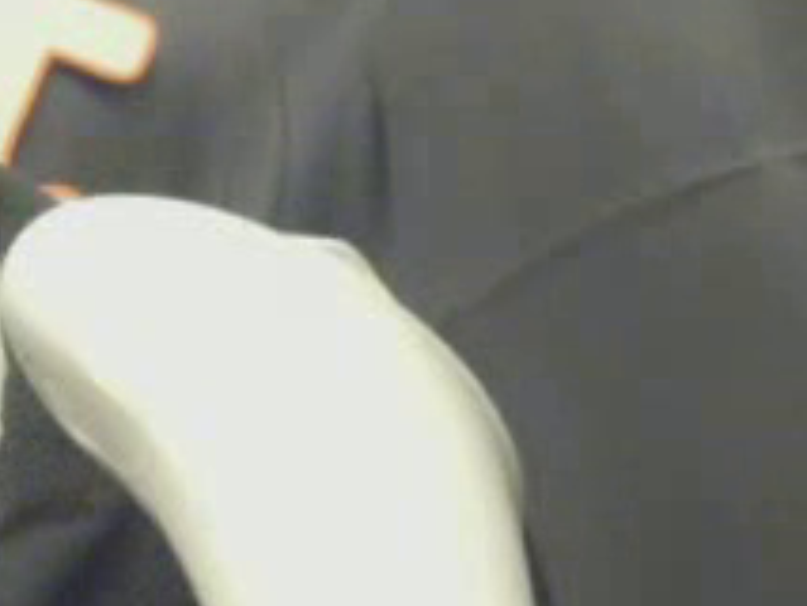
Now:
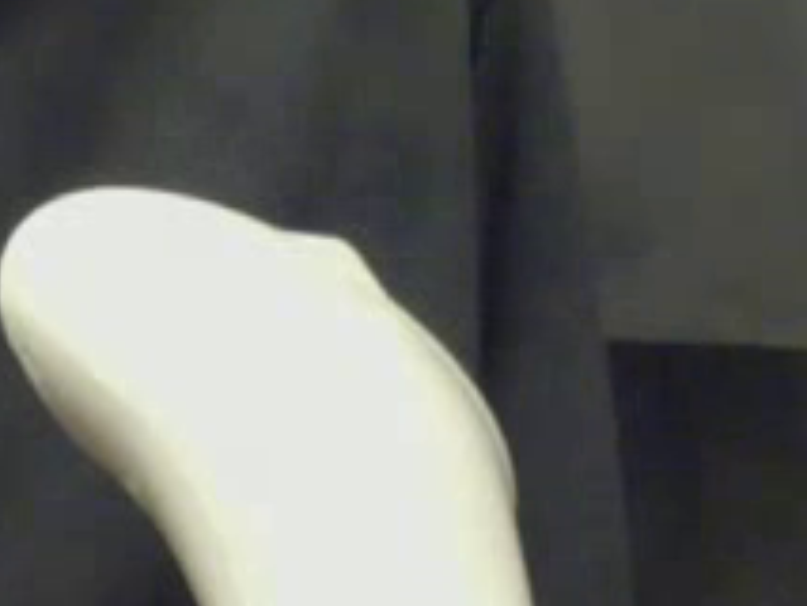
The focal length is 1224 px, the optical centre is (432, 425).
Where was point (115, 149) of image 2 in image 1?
out of view
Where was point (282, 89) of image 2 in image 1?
out of view
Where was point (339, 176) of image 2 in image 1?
out of view
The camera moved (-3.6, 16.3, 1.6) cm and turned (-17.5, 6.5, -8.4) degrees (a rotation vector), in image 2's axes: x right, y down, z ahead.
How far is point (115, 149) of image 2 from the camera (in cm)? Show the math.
Same point in image 1: out of view, so can't triangulate
Depth by eye ≈ 23.3 cm
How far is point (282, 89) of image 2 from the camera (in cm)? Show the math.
Same point in image 1: out of view, so can't triangulate
Depth by eye ≈ 24.7 cm
